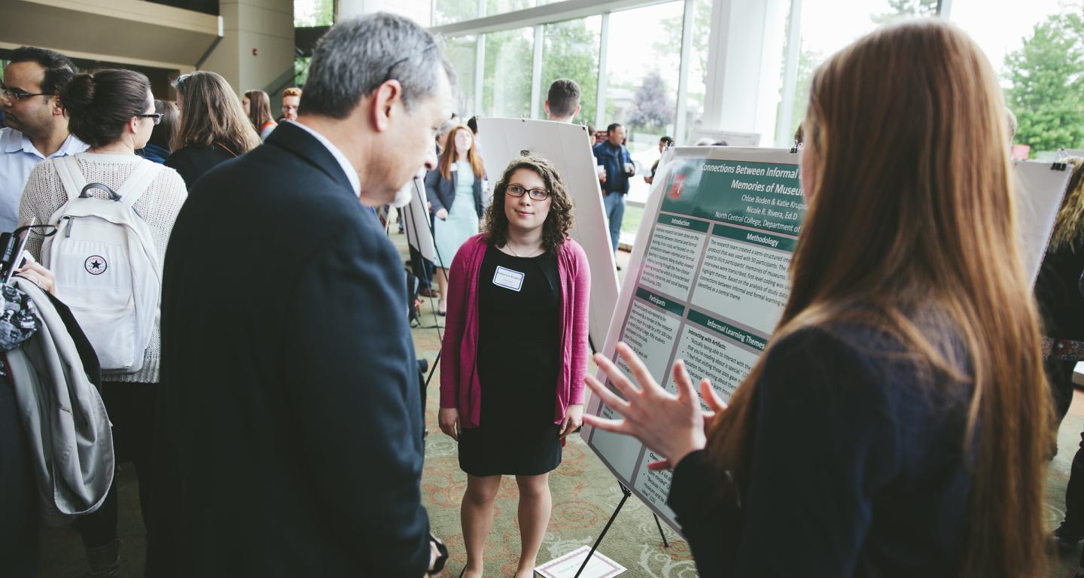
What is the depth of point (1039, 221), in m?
1.25
